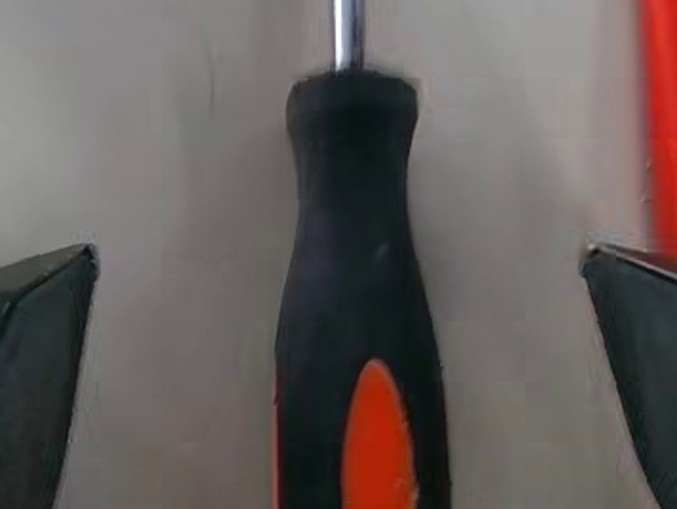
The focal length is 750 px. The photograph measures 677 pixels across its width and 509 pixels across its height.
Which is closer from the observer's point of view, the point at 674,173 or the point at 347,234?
the point at 347,234

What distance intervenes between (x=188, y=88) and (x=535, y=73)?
0.058 metres

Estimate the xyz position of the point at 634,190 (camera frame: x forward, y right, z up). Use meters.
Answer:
(0.128, 0.049, 0.011)

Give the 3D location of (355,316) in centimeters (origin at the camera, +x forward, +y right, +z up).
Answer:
(9.4, 0.2, -0.8)

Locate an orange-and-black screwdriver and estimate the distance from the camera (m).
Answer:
[363, 403], 0.091 m

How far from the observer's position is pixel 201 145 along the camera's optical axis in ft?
0.364

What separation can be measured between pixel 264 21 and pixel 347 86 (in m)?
0.022

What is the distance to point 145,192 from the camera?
0.109m

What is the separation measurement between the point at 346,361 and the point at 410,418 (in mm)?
10

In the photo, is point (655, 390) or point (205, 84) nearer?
point (655, 390)

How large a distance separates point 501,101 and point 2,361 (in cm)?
8.9

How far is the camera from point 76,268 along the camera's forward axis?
8.8 cm

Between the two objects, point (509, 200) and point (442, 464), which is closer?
point (442, 464)

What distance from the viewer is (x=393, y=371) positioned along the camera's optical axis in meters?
0.093

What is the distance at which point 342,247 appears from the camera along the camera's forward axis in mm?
97

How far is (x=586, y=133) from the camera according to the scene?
127mm

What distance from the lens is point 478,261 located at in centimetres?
12.0

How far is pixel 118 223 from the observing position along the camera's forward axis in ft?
0.353
